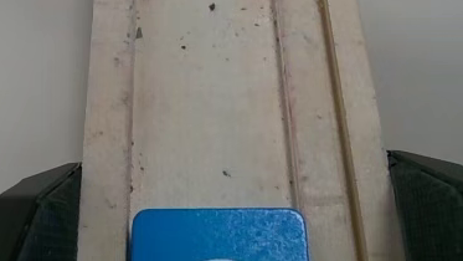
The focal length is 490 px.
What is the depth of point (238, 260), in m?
0.09
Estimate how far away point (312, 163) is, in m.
0.10
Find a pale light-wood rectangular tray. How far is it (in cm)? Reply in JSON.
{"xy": [217, 35], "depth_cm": 11.5}
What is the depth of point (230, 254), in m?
0.09
